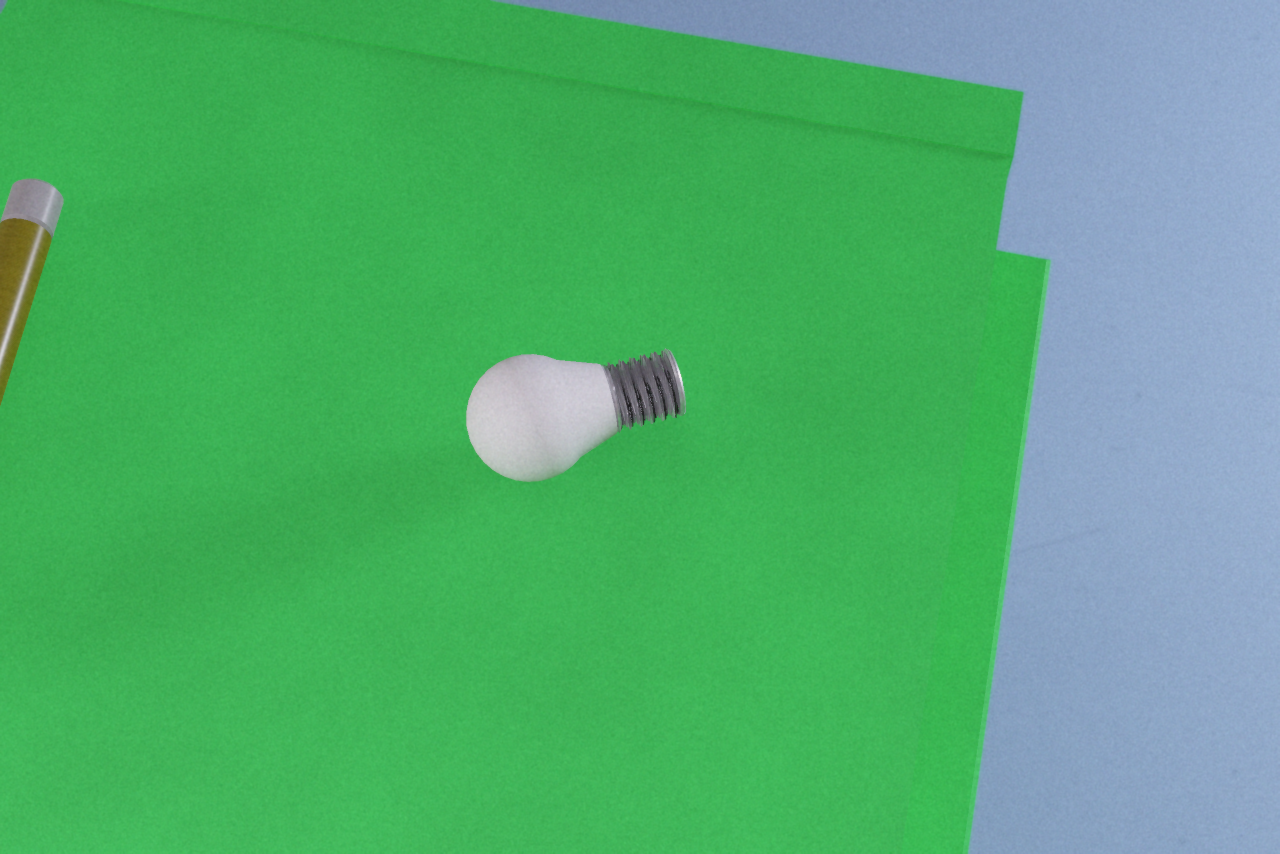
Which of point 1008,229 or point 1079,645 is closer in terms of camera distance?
point 1079,645

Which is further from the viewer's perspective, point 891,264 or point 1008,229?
point 1008,229

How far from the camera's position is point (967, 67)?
0.898 m

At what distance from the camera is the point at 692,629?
0.300m

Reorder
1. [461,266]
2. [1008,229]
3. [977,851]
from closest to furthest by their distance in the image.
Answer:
[461,266]
[977,851]
[1008,229]

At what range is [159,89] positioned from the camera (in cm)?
35.5

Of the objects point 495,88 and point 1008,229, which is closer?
point 495,88

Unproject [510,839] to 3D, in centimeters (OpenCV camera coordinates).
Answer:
(-2.0, 6.3, 28.3)

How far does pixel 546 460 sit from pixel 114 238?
0.098m

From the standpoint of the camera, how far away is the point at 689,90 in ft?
1.163

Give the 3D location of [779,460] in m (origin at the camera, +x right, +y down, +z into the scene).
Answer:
(0.024, 0.006, 0.315)

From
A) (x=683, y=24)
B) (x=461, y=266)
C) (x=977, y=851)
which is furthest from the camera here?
(x=683, y=24)

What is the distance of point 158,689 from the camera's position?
0.295m

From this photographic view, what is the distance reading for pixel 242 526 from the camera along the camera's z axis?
30.9 cm

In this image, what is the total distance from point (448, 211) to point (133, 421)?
6.8 centimetres

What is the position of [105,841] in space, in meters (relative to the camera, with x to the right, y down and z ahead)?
(-0.081, 0.063, 0.283)

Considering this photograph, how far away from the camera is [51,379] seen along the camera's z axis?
1.060ft

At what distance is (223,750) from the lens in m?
0.290

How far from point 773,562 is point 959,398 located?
0.150 feet

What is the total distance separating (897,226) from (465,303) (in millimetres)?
80

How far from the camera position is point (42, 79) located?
14.04 inches

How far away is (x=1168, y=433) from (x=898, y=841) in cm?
55.1
